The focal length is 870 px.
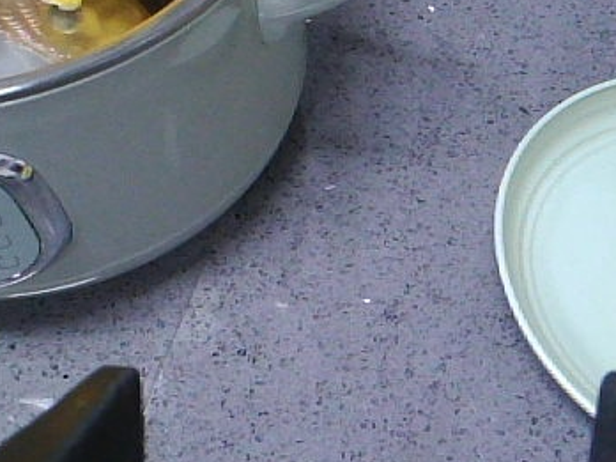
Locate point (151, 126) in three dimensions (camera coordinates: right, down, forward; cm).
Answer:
(-5.1, -3.4, 29.3)

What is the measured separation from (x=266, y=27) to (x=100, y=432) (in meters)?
0.23

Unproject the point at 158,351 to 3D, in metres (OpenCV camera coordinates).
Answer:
(-0.060, 0.049, 0.363)

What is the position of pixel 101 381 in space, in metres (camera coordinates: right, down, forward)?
(-0.025, 0.018, 0.110)

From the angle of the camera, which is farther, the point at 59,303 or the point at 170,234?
the point at 59,303

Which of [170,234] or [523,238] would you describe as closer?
[170,234]

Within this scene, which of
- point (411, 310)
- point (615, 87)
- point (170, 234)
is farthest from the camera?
point (615, 87)

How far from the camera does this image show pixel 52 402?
0.35 metres

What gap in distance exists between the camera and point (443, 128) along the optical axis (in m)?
0.42

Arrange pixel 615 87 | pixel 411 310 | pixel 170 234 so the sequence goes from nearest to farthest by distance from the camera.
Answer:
pixel 170 234
pixel 411 310
pixel 615 87

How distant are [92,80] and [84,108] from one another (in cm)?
1.1

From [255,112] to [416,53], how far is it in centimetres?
14.2

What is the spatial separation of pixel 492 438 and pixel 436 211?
10.7 centimetres

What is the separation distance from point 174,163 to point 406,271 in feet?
0.39

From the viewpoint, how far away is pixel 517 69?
0.44 m

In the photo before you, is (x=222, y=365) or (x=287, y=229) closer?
(x=222, y=365)

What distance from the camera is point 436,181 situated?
406 millimetres

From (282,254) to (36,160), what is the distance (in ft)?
0.44

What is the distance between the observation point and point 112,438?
10.1cm

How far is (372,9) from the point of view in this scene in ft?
1.52

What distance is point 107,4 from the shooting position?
1.293 ft

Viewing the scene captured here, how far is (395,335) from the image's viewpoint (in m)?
0.37

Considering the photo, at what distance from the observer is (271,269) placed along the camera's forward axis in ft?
1.25
